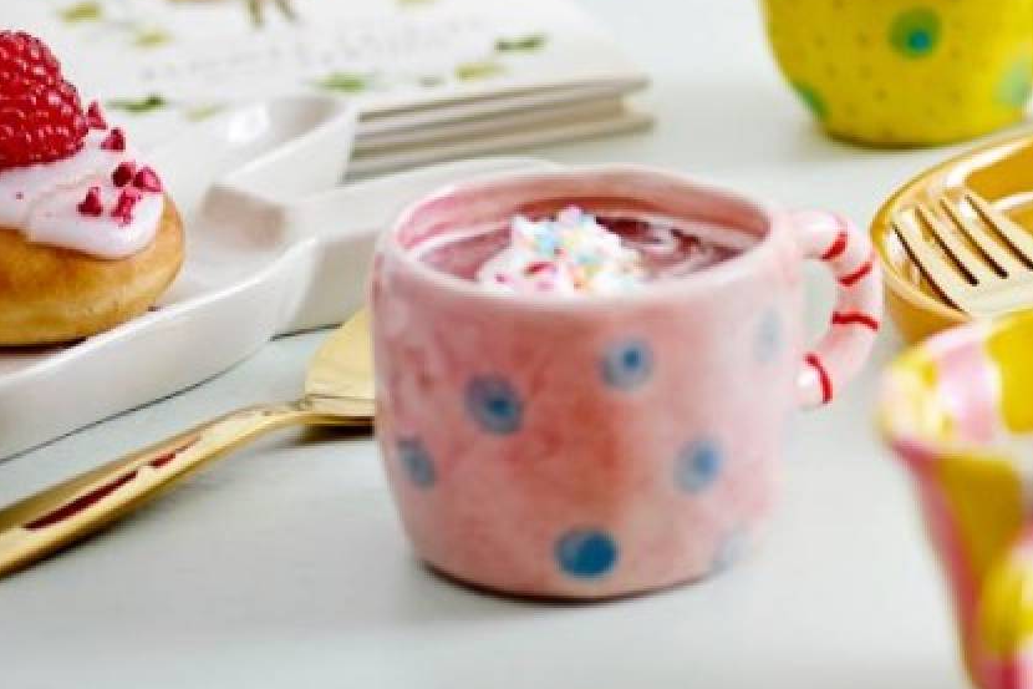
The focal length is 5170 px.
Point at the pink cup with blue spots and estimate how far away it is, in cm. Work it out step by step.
Pixel: (602, 374)
Opposite edges: (383, 454), (881, 274)
Size in the image = sqrt((881 - 383)^2 + (454 - 274)^2) = 530 px
Actual size: about 10.0 cm
Depth = focal length * actual size / size in the image = 5170 * 10.0 / 530 = 97.5 cm
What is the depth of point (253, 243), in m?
1.127
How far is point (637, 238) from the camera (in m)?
1.031
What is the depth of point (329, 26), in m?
1.270
